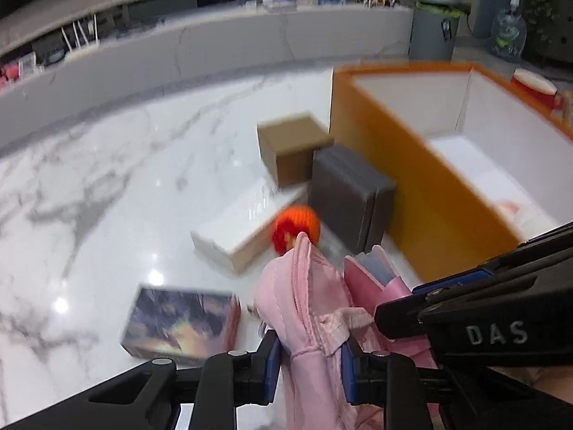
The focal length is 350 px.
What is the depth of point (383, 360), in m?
0.102
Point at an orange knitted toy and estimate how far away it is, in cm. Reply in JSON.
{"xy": [297, 218], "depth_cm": 28.2}
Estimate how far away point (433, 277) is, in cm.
27.1
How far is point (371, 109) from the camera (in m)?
0.281
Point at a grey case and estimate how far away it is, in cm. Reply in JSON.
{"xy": [352, 197], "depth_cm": 27.2}
